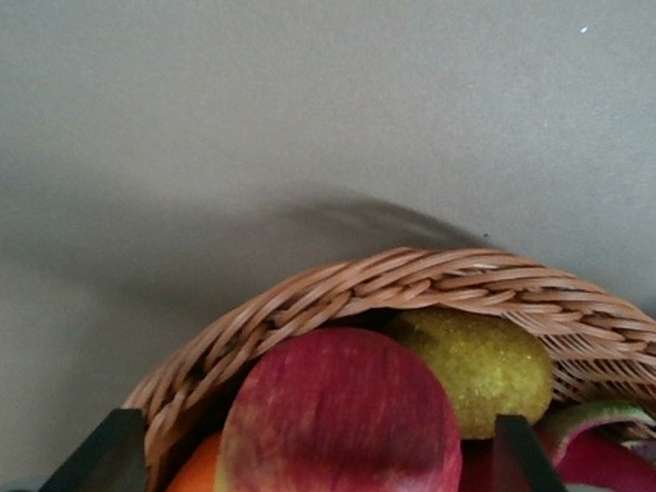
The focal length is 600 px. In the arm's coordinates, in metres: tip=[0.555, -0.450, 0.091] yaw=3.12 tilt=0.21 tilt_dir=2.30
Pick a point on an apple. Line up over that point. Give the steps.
Apple: pixel (341, 462)
Spot straight below the gripper: (320, 449)
Gap right in the image ≈ 0.004 m
Gap up in the image ≈ 0.008 m, after correcting for the viewing angle (in raw pixels, the point is below the landing spot)
Image right, in the arm's axes = (cos(yaw), sin(yaw)) = (cos(3.12), sin(3.12)) = (-1.000, 0.022)
Image up, in the arm's axes = (-sin(yaw), cos(yaw)) = (-0.022, -1.000)
Move = gap right × image right + gap up × image up = 0.004 × (-1.000, 0.022) + 0.008 × (-0.022, -1.000) = (-0.004, -0.008) m
Target = tip + move = (0.555, -0.450) + (-0.004, -0.008) = (0.551, -0.458) m
Distance to move = √((-0.004)² + (-0.008)²) = 0.009 m
Lined up before the move (within 0.02 m)? 0.009 < 0.02, so yes
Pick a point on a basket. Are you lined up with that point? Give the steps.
Basket: pixel (609, 348)
Spot straight below the gripper: (320, 449)
Gap right in the image ≈ 0.110 m
Gap up in the image ≈ 0.001 m
Image right, in the arm's axes = (cos(yaw), sin(yaw)) = (cos(3.12), sin(3.12)) = (-1.000, 0.022)
Image up, in the arm's axes = (-sin(yaw), cos(yaw)) = (-0.022, -1.000)
Move = gap right × image right + gap up × image up = 0.110 × (-1.000, 0.022) + 0.001 × (-0.022, -1.000) = (-0.110, 0.001) m
Target = tip + move = (0.555, -0.450) + (-0.110, 0.001) = (0.445, -0.449) m
Distance to move = √((-0.110)² + 0.001²) = 0.110 m
Lined up (within 0.02 m)? 0.110 ≥ 0.02, so no
